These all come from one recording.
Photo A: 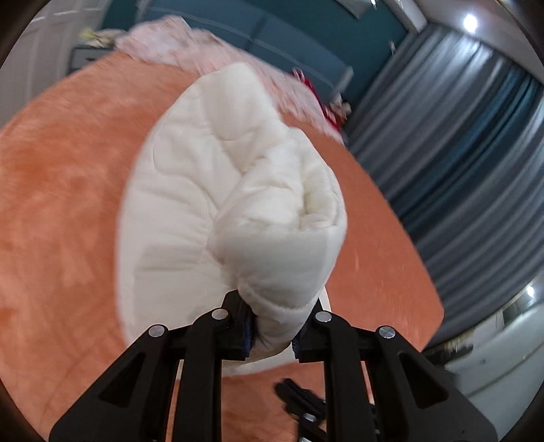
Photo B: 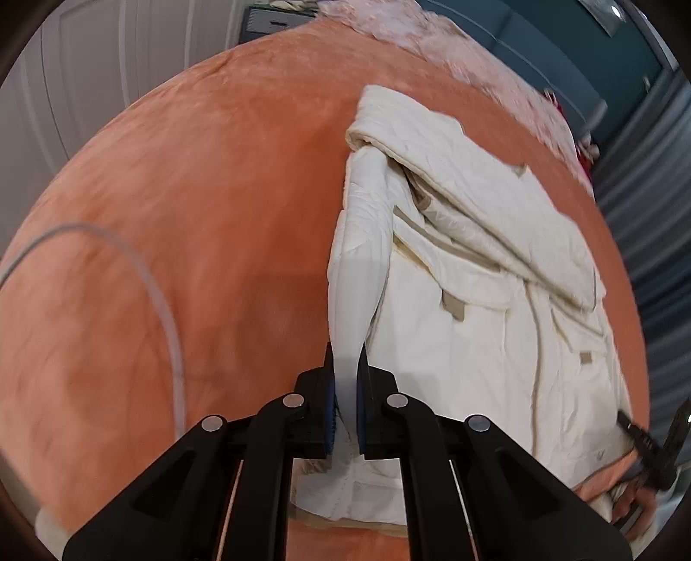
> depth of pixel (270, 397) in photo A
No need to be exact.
0.2 meters
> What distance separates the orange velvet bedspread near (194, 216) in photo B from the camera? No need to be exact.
0.2 meters
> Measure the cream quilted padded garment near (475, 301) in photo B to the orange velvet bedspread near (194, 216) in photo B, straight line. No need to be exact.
0.2 meters
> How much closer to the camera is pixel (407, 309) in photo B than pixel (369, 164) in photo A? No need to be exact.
1.6 meters
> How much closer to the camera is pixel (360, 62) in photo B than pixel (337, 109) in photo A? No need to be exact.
1.4 meters
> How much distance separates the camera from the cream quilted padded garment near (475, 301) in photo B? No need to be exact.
0.2 meters
